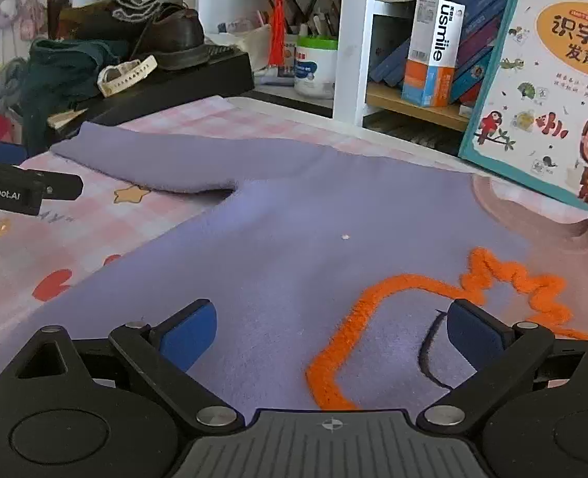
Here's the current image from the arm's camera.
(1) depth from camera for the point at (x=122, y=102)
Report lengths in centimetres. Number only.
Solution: 47.9
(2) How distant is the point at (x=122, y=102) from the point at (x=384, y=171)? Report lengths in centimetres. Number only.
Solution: 37.0
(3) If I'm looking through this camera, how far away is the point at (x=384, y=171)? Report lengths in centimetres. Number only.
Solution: 35.5
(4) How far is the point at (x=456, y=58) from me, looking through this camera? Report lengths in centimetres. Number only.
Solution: 45.1
